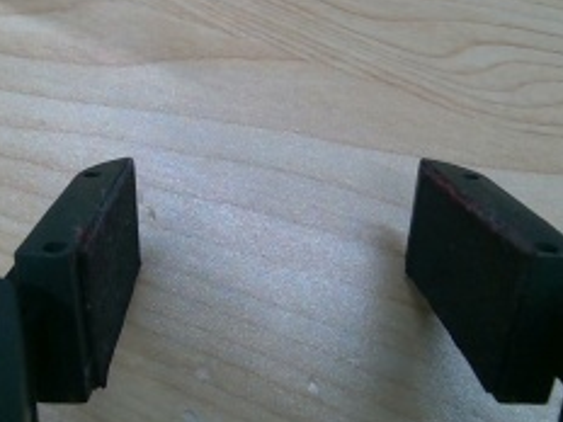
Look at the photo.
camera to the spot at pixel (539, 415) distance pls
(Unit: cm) 10.0 centimeters
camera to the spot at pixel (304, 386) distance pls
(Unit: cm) 9.8 centimeters
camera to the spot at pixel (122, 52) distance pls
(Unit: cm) 12.8 centimeters
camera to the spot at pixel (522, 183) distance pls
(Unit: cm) 12.2 centimeters
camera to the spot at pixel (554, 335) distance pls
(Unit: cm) 7.1 centimeters
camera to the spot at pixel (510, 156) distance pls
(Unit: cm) 12.5 centimeters
